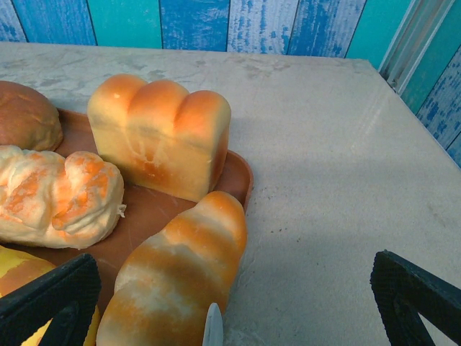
Operator: With respect to the slotted white tong blade, where is the bread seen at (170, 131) in depth from the camera: farther or closer?
a) farther
b) closer
Robot: a)
Operator: So in this frame, is the bread off to the left or the right of the gripper?
a) right
b) left
Robot: b)
Operator: Toward the bread in the image: is the slotted white tong blade moved up or down?
a) up
b) down
Robot: a)
